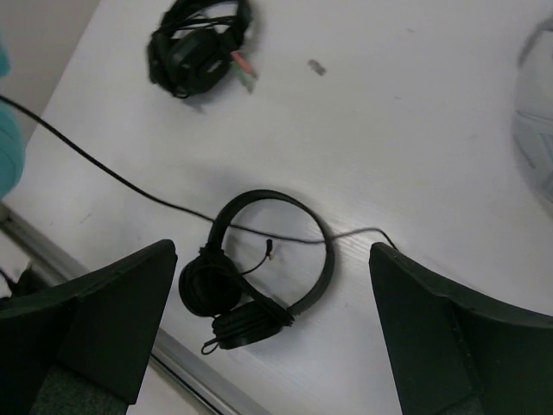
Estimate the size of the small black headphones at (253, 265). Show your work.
True size ≈ 16.8 cm
Endpoints: (179, 294), (330, 236)
Apparent size = √((330 − 179)² + (294 − 236)²) = 162 px
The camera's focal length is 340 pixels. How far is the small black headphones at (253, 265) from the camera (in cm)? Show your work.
Depth = focal length × true size ÷ apparent size = 340 × 16.8 ÷ 162 = 35.3 cm
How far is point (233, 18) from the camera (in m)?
0.451
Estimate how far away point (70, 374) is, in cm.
7.8
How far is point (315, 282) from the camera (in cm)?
36.0
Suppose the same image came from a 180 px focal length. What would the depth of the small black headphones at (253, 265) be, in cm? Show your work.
Depth = focal length × true size ÷ apparent size = 180 × 16.8 ÷ 162 = 18.7 cm
